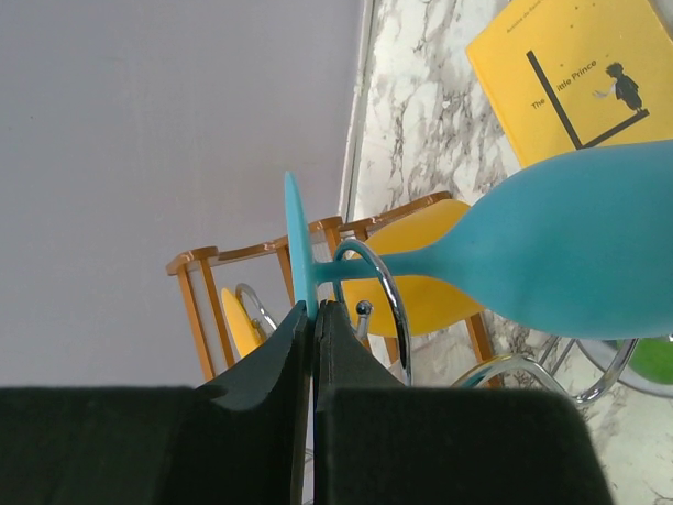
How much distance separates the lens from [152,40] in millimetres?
472

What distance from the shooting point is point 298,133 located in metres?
0.629

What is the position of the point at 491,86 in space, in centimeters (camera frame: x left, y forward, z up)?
(-15.8, 43.9, 17.0)

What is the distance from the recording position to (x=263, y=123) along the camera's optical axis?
591mm

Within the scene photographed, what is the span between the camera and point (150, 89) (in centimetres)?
49.3

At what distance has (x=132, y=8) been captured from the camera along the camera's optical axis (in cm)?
45.0

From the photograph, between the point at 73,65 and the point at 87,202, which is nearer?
the point at 73,65

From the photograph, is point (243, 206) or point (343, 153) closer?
point (243, 206)

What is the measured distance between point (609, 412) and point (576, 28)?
359mm

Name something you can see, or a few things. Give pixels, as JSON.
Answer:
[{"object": "wine glass", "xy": [576, 250]}]

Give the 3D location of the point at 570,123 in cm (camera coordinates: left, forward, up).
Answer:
(-21.0, 38.3, 11.5)

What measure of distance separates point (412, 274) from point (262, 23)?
19.13 inches

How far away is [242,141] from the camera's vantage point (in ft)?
1.921

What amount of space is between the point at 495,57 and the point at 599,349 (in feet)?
0.984

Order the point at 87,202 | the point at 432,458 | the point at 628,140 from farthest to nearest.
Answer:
the point at 87,202 → the point at 628,140 → the point at 432,458

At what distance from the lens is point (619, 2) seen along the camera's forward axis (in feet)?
1.104

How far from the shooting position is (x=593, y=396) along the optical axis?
32.2cm
